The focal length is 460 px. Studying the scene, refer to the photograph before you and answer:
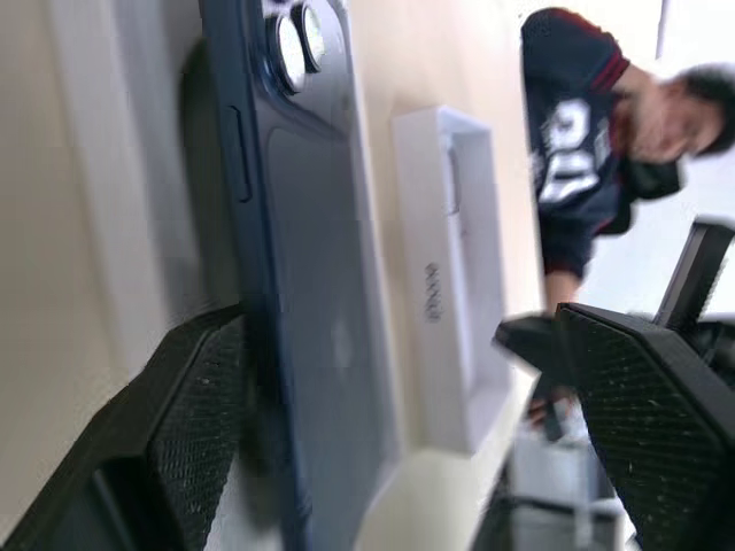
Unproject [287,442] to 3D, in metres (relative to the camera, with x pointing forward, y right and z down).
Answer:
(0.094, -0.017, 0.034)

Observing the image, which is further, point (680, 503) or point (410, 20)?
point (410, 20)

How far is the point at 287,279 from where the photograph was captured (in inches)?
3.75

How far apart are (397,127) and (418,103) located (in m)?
0.044

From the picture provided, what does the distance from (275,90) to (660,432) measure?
9.5 cm

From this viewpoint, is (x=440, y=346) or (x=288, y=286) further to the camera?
(x=440, y=346)

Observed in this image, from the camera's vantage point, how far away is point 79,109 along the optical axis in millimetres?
96

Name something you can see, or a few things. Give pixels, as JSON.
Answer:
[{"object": "person", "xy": [585, 138]}]

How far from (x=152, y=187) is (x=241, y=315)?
0.042 meters

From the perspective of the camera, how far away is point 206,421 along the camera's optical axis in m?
0.071

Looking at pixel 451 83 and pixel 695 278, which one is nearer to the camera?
pixel 695 278

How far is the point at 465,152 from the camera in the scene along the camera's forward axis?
33.5 centimetres

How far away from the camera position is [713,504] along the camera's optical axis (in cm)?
5.9

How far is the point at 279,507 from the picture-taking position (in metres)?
0.096

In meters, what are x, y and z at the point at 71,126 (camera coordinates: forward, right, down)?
(0.095, -0.063, -0.032)

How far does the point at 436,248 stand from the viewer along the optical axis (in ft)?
0.864

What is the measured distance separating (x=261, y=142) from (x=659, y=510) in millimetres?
92

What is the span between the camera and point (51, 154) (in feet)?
0.304
